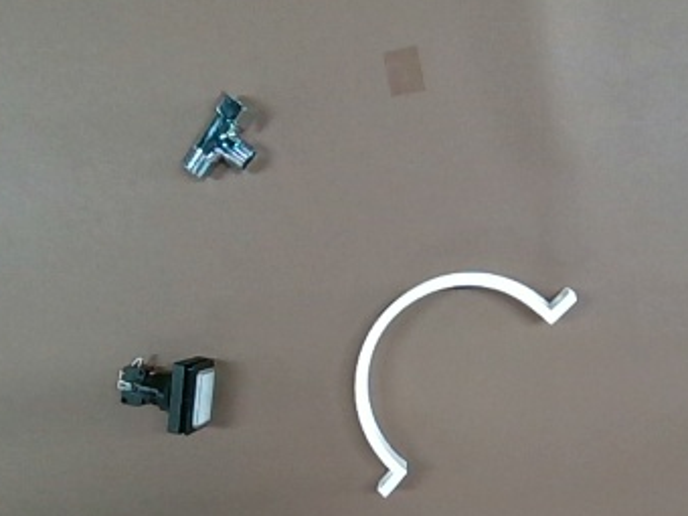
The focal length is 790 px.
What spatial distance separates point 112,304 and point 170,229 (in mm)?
68

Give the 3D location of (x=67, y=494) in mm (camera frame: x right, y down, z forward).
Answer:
(-202, 175, 594)

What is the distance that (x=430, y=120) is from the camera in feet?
1.809

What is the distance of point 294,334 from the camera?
569 mm

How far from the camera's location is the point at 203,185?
1.874 ft

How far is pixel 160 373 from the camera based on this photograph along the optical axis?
577mm

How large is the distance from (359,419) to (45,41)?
1.090 ft

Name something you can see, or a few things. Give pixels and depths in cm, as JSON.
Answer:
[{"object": "black switch", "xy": [179, 395], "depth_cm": 55.4}]

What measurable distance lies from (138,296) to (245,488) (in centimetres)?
15.8

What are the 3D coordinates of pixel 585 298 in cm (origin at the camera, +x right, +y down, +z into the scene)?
(17.2, 2.8, 54.4)

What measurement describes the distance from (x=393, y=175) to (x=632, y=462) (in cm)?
27.2

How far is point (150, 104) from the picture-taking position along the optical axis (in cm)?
57.2

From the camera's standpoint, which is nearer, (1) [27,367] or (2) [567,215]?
(2) [567,215]

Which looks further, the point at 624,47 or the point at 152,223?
the point at 152,223

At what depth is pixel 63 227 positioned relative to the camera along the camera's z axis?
1.915ft

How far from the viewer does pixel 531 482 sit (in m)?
0.554

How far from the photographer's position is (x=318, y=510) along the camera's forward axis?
57.3 centimetres

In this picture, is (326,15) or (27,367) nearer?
(326,15)
